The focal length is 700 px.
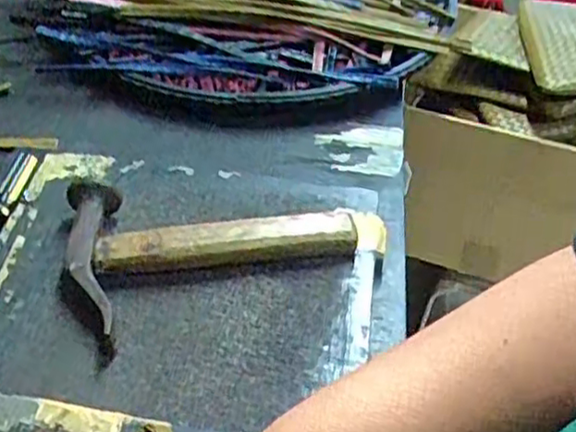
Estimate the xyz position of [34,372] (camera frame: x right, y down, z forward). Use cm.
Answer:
(-15.5, 9.6, 43.0)

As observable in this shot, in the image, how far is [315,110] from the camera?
0.651 m

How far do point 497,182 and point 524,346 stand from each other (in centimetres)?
60.1

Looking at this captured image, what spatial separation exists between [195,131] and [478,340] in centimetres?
39.6

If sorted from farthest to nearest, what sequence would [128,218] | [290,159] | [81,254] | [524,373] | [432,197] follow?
[432,197] > [290,159] > [128,218] > [81,254] > [524,373]

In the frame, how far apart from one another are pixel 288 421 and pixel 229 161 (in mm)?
340

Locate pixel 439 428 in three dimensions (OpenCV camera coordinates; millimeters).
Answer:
(59, 82, 267)

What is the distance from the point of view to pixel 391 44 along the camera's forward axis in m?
0.706

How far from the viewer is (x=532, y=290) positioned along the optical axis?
0.296 meters

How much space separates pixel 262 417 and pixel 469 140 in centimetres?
52.8

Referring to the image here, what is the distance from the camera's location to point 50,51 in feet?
2.218

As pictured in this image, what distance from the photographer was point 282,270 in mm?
492

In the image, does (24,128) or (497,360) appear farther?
(24,128)

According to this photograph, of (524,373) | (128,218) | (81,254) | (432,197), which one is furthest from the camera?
(432,197)

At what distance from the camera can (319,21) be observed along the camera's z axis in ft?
2.345

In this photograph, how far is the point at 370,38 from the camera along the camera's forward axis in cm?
69.9

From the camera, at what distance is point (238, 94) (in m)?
0.640

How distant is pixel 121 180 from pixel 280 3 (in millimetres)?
288

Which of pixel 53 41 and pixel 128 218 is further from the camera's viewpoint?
pixel 53 41

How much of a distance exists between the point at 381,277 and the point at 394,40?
0.304 metres

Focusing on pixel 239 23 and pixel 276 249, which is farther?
pixel 239 23

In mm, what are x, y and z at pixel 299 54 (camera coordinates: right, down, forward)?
(11, -163, 702)

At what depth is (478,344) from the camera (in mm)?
285
